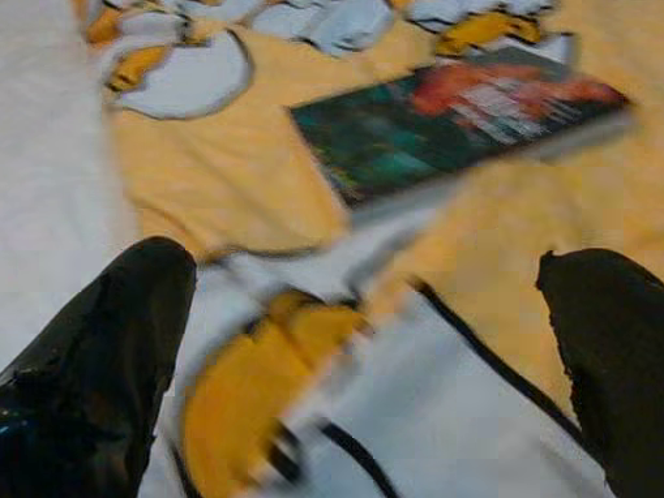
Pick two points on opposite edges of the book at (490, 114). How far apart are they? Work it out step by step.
True size ≈ 18.8 cm
Opposite edges: (320, 167), (599, 82)
Size in pixels = √((599 − 320)² + (167 − 82)²) = 292 px
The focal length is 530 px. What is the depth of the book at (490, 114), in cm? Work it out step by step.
Distance from the camera = focal length × true size / size in pixels = 530 × 18.8 / 292 = 34.1 cm
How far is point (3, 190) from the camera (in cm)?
45.1
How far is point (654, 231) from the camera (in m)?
0.269
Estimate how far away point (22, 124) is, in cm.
53.3
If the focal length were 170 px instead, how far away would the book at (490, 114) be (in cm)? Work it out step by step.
Distance from the camera = focal length × true size / size in pixels = 170 × 18.8 / 292 = 10.9 cm
